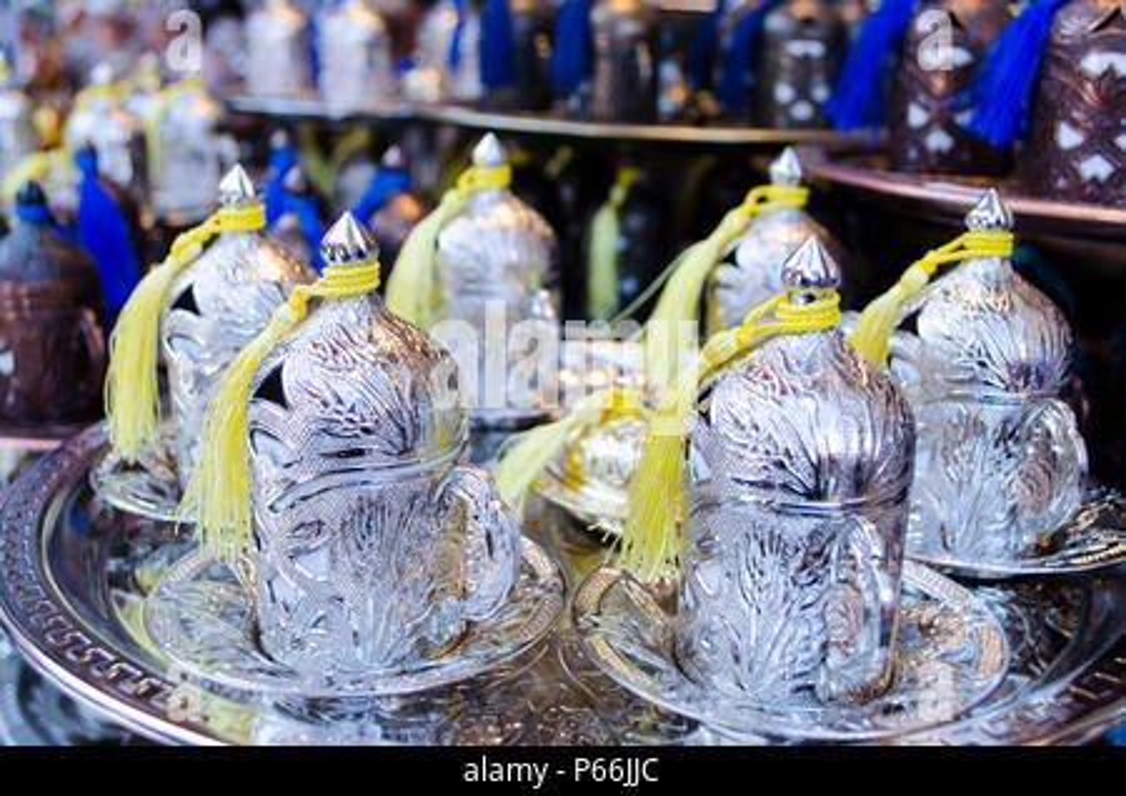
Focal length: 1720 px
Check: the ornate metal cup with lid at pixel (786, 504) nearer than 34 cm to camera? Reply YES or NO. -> NO
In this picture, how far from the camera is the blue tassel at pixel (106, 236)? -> It's 70.2 cm away.
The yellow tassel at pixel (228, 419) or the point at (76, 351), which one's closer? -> The yellow tassel at pixel (228, 419) is the nearer one.
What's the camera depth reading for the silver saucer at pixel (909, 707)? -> Estimated at 44.0 cm.
